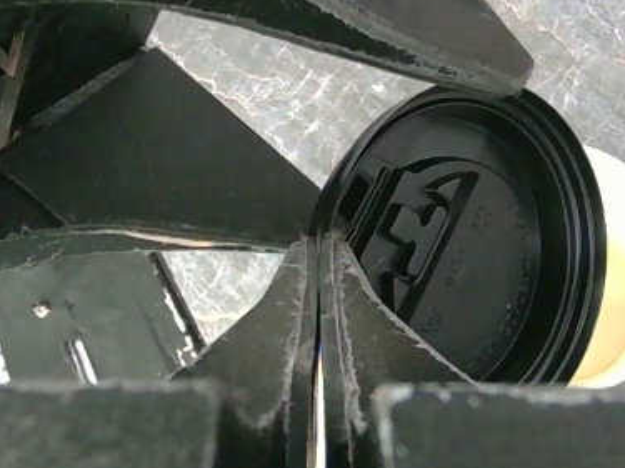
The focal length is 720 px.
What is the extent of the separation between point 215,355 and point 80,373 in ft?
1.194

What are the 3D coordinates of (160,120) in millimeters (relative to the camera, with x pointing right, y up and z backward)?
(-40, 30, -191)

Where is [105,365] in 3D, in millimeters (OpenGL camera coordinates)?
(-119, -75, -423)

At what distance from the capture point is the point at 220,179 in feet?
0.626

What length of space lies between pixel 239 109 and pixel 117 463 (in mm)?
418

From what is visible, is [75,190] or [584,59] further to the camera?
[584,59]

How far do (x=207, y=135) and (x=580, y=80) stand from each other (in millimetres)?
241

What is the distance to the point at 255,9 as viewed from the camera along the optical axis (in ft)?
0.366

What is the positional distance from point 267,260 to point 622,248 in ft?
0.701

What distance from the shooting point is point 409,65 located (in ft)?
0.426

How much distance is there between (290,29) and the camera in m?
0.117

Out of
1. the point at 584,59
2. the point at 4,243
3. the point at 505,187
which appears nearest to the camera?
the point at 4,243

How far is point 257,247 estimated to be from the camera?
0.188 metres

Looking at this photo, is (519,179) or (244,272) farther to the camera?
(244,272)

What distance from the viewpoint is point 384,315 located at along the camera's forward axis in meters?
0.103

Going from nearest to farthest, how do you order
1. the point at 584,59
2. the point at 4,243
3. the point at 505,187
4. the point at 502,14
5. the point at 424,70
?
the point at 424,70 < the point at 4,243 < the point at 505,187 < the point at 584,59 < the point at 502,14

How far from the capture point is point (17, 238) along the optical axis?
160 millimetres

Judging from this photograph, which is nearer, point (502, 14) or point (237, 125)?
point (237, 125)

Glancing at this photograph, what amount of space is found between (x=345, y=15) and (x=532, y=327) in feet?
0.363

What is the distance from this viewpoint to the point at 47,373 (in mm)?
435

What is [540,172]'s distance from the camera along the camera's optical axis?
0.624ft

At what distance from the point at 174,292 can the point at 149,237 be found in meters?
0.253

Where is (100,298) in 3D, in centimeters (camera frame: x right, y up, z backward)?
(-12.6, -3.8, -43.8)
